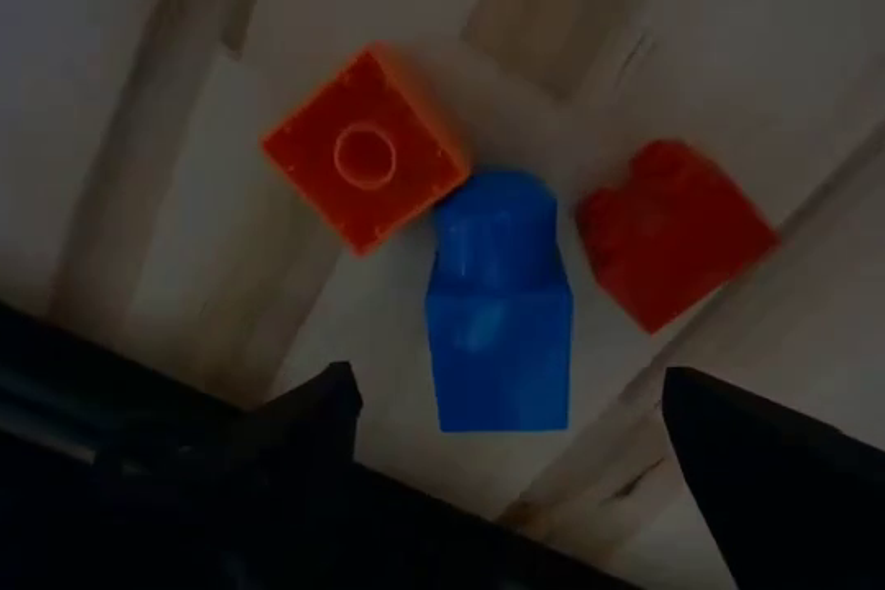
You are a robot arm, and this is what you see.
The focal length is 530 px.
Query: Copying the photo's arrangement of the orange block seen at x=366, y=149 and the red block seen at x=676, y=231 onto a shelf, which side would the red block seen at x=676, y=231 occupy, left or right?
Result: right
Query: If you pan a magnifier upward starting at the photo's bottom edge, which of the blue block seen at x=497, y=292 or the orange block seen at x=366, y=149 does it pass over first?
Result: the blue block
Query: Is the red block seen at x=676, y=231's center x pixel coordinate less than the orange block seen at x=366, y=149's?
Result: no
